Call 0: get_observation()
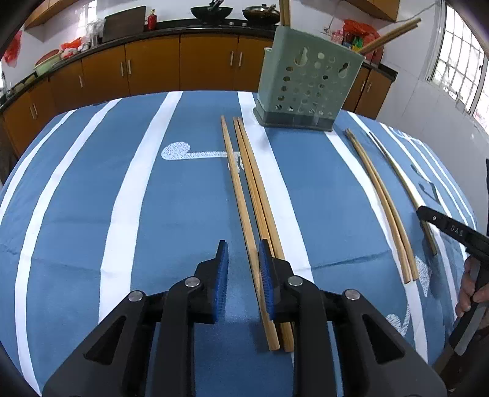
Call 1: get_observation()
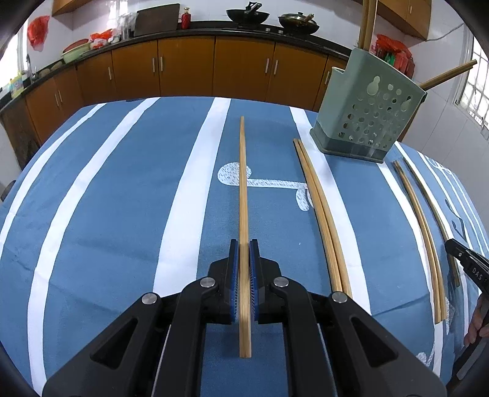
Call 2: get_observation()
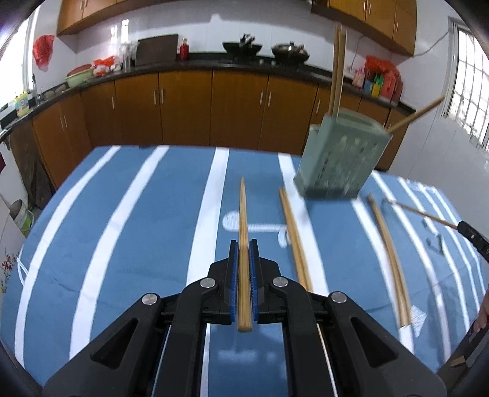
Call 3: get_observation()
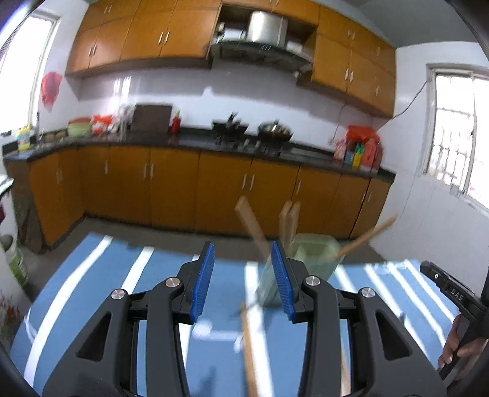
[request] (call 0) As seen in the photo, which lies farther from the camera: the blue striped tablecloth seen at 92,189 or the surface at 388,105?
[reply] surface at 388,105
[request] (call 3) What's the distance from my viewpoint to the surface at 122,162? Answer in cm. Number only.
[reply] 124.6
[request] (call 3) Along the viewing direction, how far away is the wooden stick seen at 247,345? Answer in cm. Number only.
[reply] 25.3
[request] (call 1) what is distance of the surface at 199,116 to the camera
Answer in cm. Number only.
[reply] 24.9
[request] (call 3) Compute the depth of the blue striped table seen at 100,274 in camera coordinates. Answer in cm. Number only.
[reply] 30.8
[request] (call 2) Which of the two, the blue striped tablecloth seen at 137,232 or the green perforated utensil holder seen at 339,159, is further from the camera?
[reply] green perforated utensil holder
